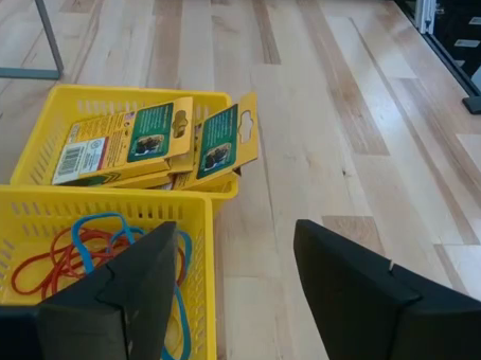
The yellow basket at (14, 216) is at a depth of 235 mm.
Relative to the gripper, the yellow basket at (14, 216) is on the left.
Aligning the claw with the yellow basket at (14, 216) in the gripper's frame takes 144 mm to the left and 51 mm down.
